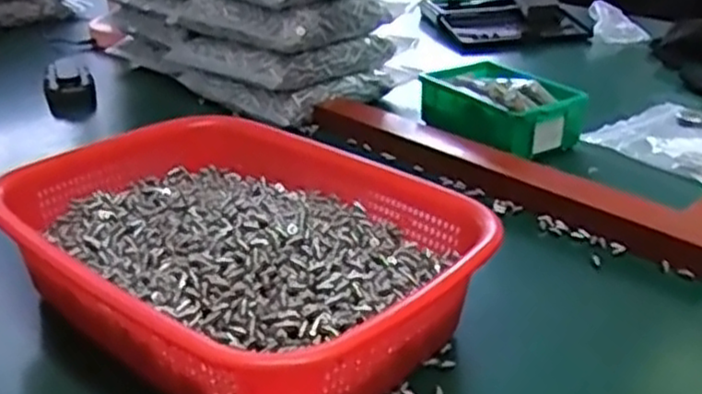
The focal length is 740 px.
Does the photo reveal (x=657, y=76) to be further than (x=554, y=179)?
Yes

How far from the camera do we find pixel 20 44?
3.649 ft

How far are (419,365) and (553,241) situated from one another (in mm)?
193

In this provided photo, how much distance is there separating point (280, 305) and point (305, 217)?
0.086 metres

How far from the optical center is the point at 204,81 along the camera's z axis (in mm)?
832

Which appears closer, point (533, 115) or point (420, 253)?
point (420, 253)

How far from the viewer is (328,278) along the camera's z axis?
409 mm

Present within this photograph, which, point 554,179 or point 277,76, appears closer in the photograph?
point 554,179

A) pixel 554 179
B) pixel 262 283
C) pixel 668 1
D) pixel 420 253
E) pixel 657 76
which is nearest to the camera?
pixel 262 283

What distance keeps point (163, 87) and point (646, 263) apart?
0.702 m

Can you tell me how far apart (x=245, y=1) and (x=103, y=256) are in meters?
0.379

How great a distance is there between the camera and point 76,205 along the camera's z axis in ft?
1.657

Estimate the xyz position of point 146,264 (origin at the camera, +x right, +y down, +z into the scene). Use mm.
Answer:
(-120, 40, 434)

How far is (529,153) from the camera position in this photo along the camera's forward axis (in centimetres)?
67.6

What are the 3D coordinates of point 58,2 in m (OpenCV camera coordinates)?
(-0.468, -0.312, 1.184)

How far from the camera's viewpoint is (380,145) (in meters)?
0.710

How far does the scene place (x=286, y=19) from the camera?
71.5cm

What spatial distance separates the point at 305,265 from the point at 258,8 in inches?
15.08

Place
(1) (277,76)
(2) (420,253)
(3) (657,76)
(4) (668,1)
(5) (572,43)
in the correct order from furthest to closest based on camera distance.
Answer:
(4) (668,1), (5) (572,43), (3) (657,76), (1) (277,76), (2) (420,253)

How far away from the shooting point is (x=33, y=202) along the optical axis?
19.20 inches

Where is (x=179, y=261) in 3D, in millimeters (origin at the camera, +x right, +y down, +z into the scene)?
(-99, 37, 426)

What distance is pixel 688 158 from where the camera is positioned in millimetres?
671

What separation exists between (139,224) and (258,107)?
1.025ft
